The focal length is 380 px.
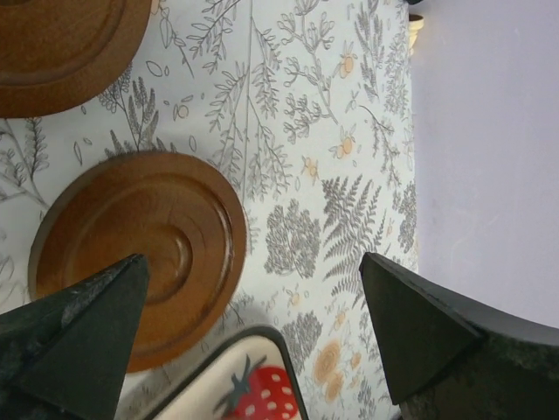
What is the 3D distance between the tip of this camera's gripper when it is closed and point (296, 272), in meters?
0.133

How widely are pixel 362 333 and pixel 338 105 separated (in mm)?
230

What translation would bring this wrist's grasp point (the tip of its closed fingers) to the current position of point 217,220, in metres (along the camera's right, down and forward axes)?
(-0.023, -0.014, 0.050)

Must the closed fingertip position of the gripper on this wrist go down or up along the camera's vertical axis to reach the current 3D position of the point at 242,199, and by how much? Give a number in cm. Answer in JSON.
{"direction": "up", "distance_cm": 2.6}

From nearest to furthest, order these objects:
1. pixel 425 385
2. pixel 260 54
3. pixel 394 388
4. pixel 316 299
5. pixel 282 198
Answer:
pixel 425 385 → pixel 394 388 → pixel 260 54 → pixel 282 198 → pixel 316 299

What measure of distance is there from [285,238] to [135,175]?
12.5 centimetres

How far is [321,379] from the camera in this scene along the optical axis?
343 millimetres

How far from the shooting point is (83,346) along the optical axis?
92mm

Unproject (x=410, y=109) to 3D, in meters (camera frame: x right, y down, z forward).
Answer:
(0.119, -0.092, 0.354)

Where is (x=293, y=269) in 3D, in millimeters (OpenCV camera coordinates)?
(10, 43, 276)

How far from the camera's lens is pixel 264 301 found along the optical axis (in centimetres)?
25.8

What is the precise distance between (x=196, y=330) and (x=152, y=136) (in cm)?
10.5

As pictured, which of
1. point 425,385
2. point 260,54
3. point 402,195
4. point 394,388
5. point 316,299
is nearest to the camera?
point 425,385

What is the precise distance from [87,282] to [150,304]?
81 mm

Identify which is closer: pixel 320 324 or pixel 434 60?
pixel 320 324

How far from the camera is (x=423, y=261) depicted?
0.466 meters

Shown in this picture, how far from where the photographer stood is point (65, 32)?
0.425 feet

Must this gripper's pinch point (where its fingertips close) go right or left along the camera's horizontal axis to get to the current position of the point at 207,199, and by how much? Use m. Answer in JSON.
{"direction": "left", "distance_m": 0.027}

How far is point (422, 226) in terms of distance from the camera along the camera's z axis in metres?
0.440

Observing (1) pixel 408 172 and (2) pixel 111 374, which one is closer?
(2) pixel 111 374

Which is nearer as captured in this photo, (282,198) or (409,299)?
(409,299)

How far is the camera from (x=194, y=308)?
20.2cm

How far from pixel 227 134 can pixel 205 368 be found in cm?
12.9

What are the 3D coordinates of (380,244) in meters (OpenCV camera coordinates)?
(0.097, 0.033, 0.370)

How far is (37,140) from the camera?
0.450 ft

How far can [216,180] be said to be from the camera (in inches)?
7.50

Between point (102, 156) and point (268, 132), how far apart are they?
10.1 cm
